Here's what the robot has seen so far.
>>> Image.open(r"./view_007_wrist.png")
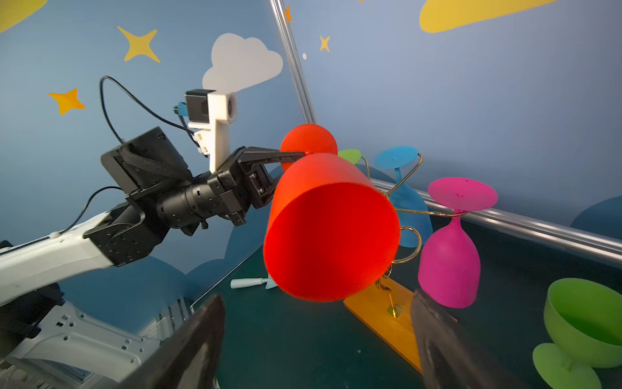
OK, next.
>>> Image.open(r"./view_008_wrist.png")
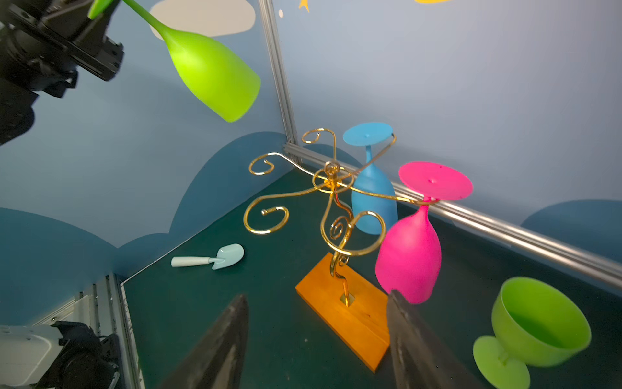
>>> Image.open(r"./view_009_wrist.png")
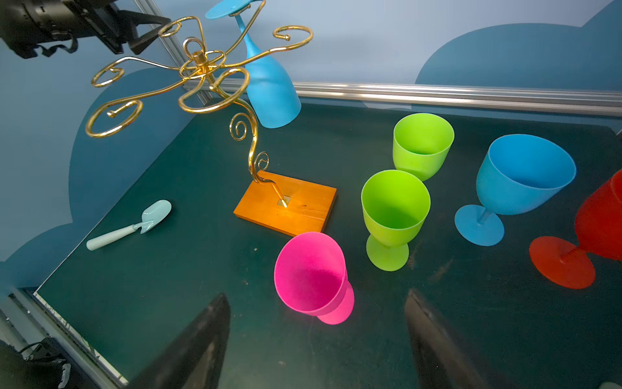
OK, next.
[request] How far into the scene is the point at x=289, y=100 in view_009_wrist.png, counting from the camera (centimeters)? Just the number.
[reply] 37.0
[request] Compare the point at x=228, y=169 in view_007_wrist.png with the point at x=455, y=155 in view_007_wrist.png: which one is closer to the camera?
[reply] point at x=228, y=169 in view_007_wrist.png
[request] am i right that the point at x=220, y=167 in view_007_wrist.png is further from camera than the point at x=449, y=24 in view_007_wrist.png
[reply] No.
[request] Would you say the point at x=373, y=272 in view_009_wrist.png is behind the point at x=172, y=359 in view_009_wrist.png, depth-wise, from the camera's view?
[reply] Yes.
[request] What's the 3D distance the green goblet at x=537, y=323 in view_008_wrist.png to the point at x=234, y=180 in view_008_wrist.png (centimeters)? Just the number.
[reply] 85.4
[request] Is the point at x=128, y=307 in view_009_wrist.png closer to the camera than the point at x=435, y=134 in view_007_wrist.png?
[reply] Yes.
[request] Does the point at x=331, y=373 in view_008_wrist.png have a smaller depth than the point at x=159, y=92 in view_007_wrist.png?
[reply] Yes.
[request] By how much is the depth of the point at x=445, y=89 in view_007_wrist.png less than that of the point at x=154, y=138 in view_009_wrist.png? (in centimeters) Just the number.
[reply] 21.9
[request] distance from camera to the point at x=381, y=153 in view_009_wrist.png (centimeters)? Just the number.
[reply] 53.8
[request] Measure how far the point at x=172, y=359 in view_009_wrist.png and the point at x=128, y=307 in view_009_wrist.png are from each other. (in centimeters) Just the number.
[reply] 55.5
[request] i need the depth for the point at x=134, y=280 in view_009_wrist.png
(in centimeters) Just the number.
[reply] 48.1
